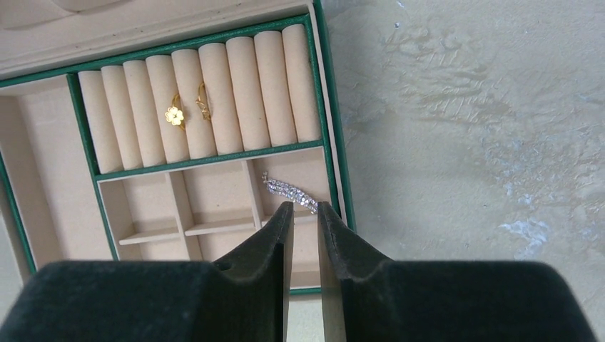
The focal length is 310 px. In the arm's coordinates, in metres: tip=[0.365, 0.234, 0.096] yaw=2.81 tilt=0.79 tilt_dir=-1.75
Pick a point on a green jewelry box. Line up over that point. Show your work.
Green jewelry box: pixel (175, 210)
Where the gripper would land: (314, 194)
Offset right in the image ≈ -0.085 m
Offset up in the image ≈ -0.011 m
Image right, in the arm's axes = (cos(yaw), sin(yaw)) = (cos(2.81), sin(2.81)) = (-0.946, 0.326)
Image up, in the arm's axes = (-sin(yaw), cos(yaw)) = (-0.326, -0.946)
Move = offset right * image right + offset up * image up = -0.085 * (-0.946, 0.326) + (-0.011) * (-0.326, -0.946) = (0.084, -0.017) m
Target = tip + move = (0.365, 0.234) + (0.084, -0.017) = (0.449, 0.217) m
Length of the move = sqrt(0.084^2 + (-0.017)^2) = 0.086 m
Lined up already (within 0.02 m)? 0.086 >= 0.02, so no
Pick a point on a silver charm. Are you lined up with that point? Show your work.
Silver charm: pixel (278, 188)
Where the gripper would land: (314, 194)
Offset right in the image ≈ -0.022 m
Offset up in the image ≈ 0.003 m
Image right, in the arm's axes = (cos(yaw), sin(yaw)) = (cos(2.81), sin(2.81)) = (-0.946, 0.326)
Image up, in the arm's axes = (-sin(yaw), cos(yaw)) = (-0.326, -0.946)
Move = offset right * image right + offset up * image up = -0.022 * (-0.946, 0.326) + 0.003 * (-0.326, -0.946) = (0.020, -0.010) m
Target = tip + move = (0.365, 0.234) + (0.020, -0.010) = (0.385, 0.224) m
Length of the move = sqrt(0.020^2 + (-0.010)^2) = 0.022 m
Lined up (within 0.02 m)? 0.022 >= 0.02, so no
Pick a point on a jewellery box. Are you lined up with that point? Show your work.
Jewellery box: pixel (143, 140)
Where the gripper would land: (314, 194)
Offset right in the image ≈ -0.102 m
Offset up in the image ≈ 0.032 m
Image right, in the arm's axes = (cos(yaw), sin(yaw)) = (cos(2.81), sin(2.81)) = (-0.946, 0.326)
Image up, in the arm's axes = (-sin(yaw), cos(yaw)) = (-0.326, -0.946)
Move = offset right * image right + offset up * image up = -0.102 * (-0.946, 0.326) + 0.032 * (-0.326, -0.946) = (0.086, -0.064) m
Target = tip + move = (0.365, 0.234) + (0.086, -0.064) = (0.451, 0.170) m
Length of the move = sqrt(0.086^2 + (-0.064)^2) = 0.107 m
Lined up (within 0.02 m)? 0.107 >= 0.02, so no
